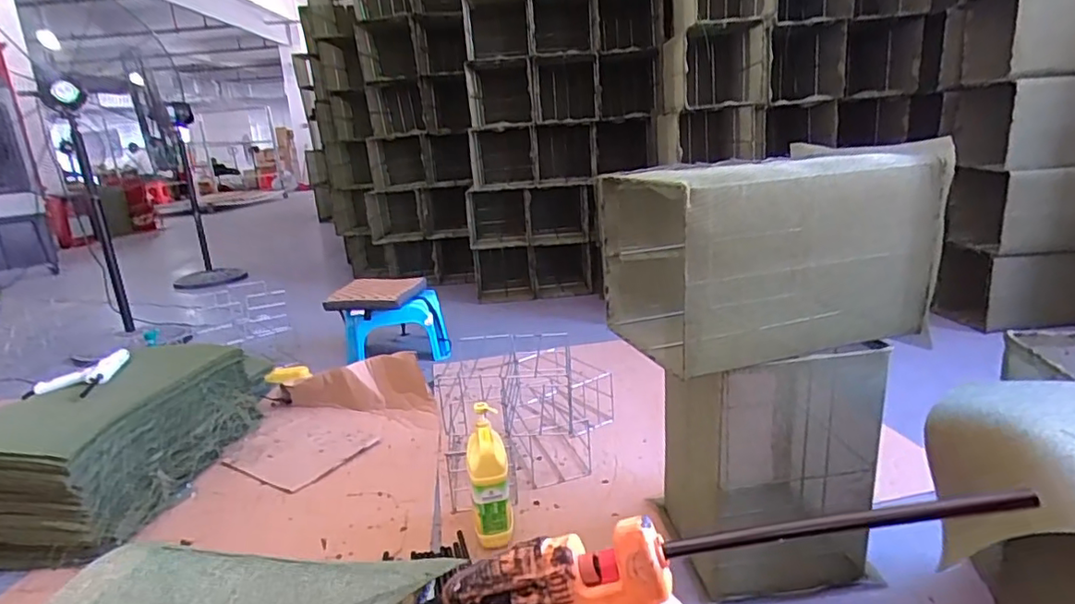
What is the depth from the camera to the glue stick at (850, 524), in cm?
35.8
